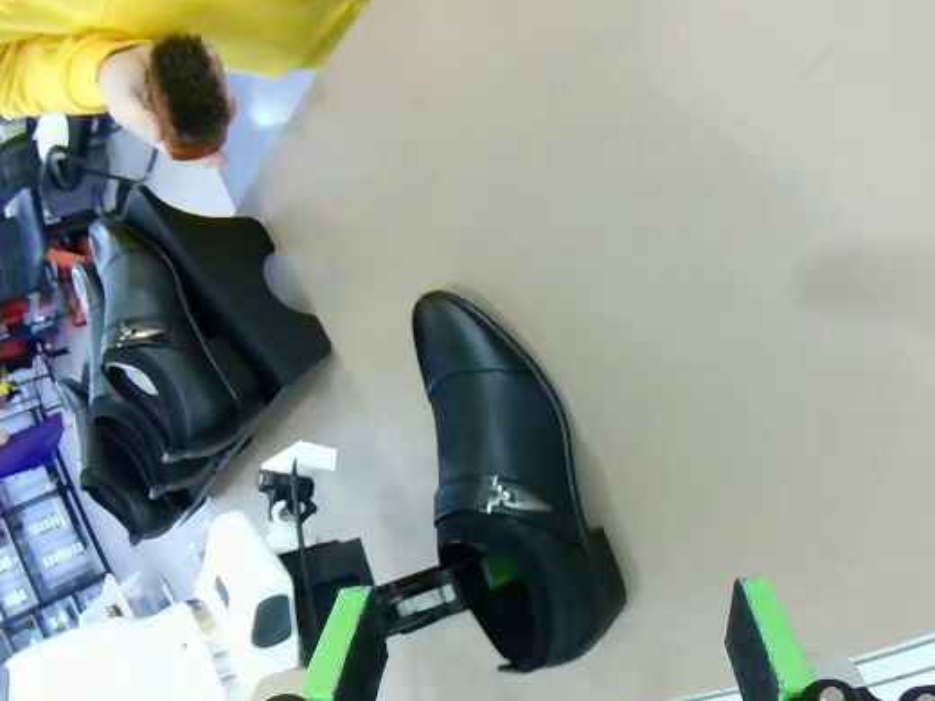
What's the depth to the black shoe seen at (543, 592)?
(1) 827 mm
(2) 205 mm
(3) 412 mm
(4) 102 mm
3
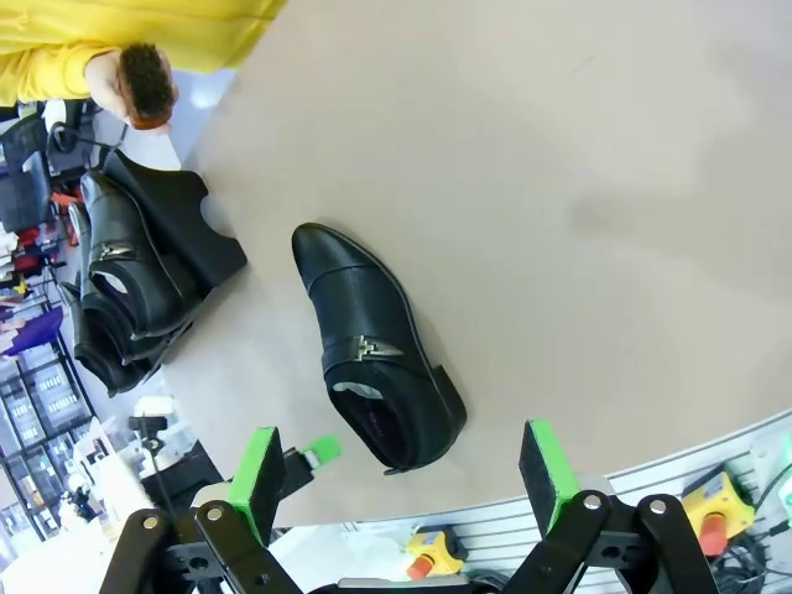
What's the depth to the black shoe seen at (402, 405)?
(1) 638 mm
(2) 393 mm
2
